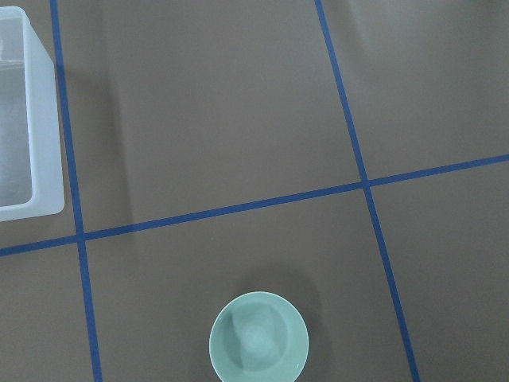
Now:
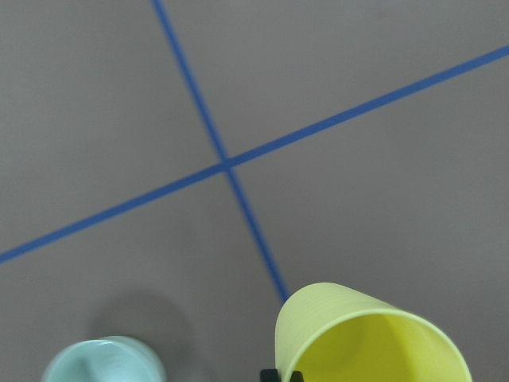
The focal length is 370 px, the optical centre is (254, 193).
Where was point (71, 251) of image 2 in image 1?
[239, 225]
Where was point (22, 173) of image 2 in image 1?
[211, 158]
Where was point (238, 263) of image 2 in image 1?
[365, 257]
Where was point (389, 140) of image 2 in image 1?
[476, 190]
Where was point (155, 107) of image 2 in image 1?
[320, 132]
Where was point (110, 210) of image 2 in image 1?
[275, 200]
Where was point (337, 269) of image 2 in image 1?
[435, 275]
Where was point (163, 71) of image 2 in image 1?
[329, 109]
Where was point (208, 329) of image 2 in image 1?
[337, 305]
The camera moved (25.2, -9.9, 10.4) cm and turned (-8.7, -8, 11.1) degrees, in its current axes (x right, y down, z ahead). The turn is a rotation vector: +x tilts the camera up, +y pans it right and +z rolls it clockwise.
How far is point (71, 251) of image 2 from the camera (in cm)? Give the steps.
In image 1: (239, 225)
Lens distortion: small
Corrected for the turn = (239, 225) rotated by (8.7, 8, -11.1) degrees = (292, 166)
Shift in x = 292 - 71 = 221 px
Pixels from centre = 292 - 254 = 38 px
Depth = (focal length * move right - pixels from centre * move ahead) / shift = (370 * 25.2 - 38 * 10.4) / 221 = (9324 - 395.2) / 221 = 8928.8 / 221 = 40.4 cm
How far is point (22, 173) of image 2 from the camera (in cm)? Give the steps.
In image 1: (211, 158)
Lens distortion: small
Corrected for the turn = (211, 158) rotated by (8.7, 8, -11.1) degrees = (251, 105)
Shift in x = 251 - 22 = 229 px
Pixels from centre = 251 - 254 = -3 px
Depth = (focal length * move right - pixels from centre * move ahead) / shift = (370 * 25.2 - (-3) * 10.4) / 229 = (9324 - (-31.2)) / 229 = 9355.2 / 229 = 40.9 cm
